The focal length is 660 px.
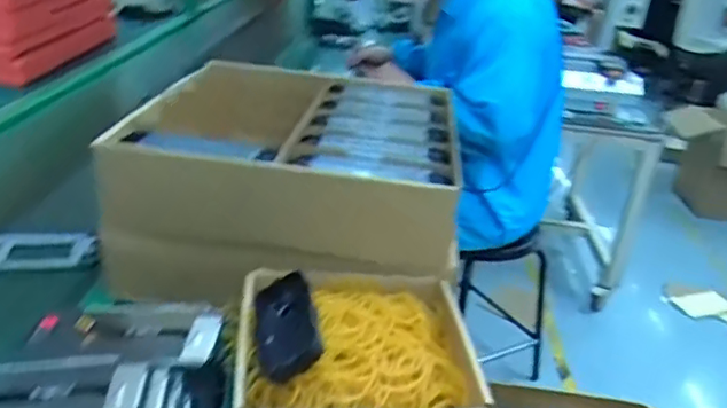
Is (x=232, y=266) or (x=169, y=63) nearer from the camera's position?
(x=232, y=266)

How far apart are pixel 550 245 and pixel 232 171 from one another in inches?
83.45

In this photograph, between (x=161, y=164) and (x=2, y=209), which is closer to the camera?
(x=161, y=164)

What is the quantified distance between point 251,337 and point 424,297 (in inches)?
6.92

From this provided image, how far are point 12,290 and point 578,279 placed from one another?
7.071ft

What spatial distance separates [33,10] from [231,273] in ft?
3.131

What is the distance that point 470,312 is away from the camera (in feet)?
6.751

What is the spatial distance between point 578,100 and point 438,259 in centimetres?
152.4

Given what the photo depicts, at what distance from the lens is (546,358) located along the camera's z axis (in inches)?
74.29

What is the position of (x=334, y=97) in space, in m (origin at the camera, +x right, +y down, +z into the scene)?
(-0.039, -0.143, 0.891)

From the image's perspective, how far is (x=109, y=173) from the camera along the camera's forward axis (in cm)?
64.5

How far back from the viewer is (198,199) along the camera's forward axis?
64.6cm

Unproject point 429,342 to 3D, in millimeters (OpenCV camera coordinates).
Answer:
(58, 121, 576)

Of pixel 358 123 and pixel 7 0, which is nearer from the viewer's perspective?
pixel 358 123

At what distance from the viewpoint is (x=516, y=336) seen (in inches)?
79.43

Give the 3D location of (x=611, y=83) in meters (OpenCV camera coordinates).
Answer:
(0.799, -0.389, 2.123)

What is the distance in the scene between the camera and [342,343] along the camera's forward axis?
21.11 inches

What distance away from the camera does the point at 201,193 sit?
2.101ft

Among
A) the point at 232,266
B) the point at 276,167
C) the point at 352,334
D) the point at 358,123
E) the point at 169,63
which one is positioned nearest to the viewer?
the point at 352,334

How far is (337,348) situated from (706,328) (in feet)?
7.068

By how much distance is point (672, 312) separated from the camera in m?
2.286

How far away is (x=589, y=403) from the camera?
3.635ft

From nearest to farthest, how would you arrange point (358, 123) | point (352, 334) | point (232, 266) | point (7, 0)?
point (352, 334)
point (232, 266)
point (358, 123)
point (7, 0)
